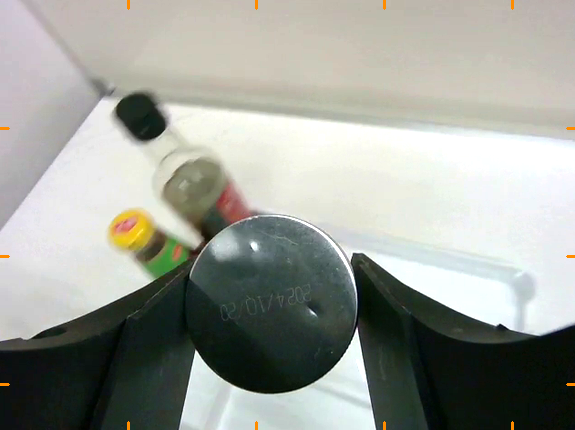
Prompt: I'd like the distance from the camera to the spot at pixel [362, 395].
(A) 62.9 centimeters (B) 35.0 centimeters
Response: B

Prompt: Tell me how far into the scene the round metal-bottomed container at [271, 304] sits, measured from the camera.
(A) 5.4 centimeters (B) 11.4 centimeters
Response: B

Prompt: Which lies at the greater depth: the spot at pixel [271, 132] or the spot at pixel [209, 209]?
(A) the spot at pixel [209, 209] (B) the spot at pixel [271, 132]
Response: B

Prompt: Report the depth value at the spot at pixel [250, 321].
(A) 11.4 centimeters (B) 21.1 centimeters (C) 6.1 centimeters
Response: A

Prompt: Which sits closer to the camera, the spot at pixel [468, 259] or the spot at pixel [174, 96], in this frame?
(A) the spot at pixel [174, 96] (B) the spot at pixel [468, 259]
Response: B

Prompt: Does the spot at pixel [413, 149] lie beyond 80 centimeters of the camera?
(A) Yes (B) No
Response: B

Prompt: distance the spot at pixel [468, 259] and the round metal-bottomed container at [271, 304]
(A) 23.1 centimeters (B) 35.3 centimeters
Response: B

